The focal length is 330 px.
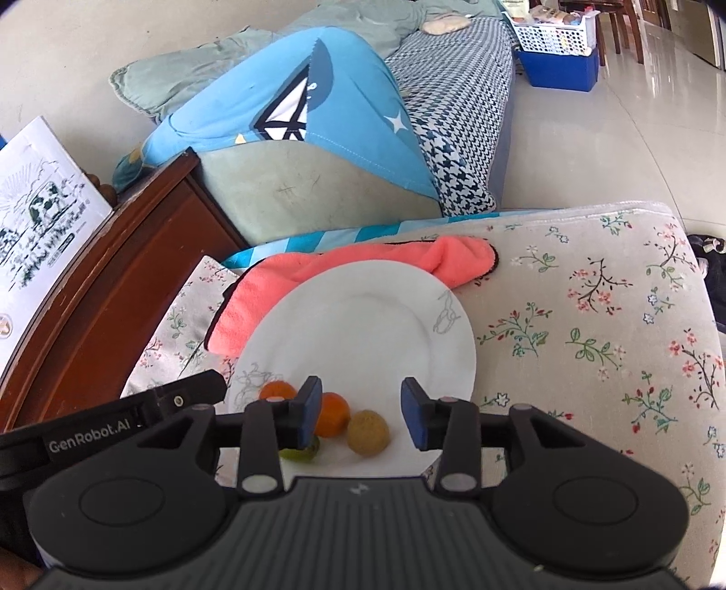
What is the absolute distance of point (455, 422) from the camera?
82 millimetres

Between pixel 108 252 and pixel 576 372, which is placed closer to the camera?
pixel 576 372

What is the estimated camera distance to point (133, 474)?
50mm

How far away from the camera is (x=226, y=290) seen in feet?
1.291

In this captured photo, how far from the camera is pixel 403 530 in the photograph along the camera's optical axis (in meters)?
0.045

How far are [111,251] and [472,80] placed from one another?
0.758m

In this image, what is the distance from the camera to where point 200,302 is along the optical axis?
1.365ft

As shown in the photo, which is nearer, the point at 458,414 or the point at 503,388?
the point at 458,414

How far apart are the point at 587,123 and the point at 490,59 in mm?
476

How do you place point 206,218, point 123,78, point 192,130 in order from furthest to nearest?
point 123,78 → point 206,218 → point 192,130

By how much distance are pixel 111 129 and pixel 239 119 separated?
21.40 inches

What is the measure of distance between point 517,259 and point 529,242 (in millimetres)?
24

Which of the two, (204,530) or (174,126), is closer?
(204,530)

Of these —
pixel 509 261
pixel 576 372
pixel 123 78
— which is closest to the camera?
pixel 576 372

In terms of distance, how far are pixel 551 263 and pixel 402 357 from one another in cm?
14.6

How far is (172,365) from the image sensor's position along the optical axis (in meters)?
0.366

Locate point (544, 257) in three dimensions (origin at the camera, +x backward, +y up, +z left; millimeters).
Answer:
(-252, 40, -157)

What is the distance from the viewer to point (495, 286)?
256 mm

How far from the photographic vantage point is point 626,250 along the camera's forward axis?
0.702 ft

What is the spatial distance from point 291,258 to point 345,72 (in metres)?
0.208

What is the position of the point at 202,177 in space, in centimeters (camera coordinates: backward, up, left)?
(-44.5, 19.2, 23.4)

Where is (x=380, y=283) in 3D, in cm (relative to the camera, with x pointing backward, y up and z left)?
(-28.1, 1.8, -1.8)

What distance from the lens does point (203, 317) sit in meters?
0.407
